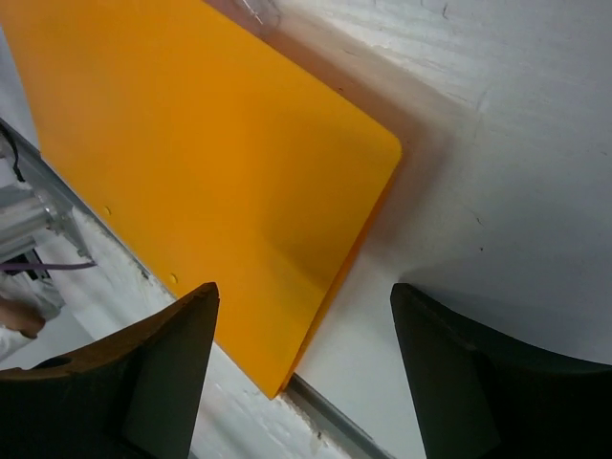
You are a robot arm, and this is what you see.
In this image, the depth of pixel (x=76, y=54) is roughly 8 inches.
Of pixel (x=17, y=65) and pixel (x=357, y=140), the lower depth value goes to pixel (x=357, y=140).
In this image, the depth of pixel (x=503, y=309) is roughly 5 inches.
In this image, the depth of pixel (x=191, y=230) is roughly 9 inches.
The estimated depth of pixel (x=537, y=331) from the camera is 5 inches.
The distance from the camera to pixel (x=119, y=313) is 22 inches.
